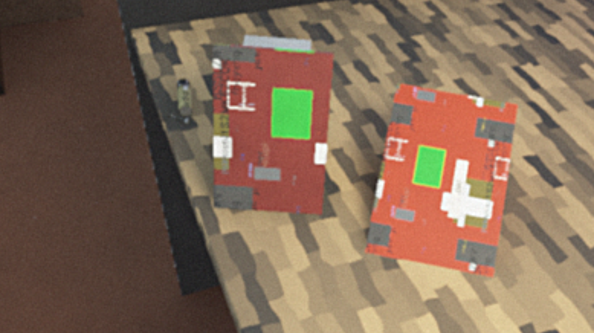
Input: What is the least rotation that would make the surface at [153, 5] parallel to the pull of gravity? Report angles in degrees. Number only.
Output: 0
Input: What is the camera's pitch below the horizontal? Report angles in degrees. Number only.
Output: 44
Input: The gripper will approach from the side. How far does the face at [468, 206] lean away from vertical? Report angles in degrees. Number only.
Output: 59
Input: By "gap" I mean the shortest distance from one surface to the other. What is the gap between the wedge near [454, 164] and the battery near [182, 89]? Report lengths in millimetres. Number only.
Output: 273
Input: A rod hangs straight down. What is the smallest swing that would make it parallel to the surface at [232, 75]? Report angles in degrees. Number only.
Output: 24
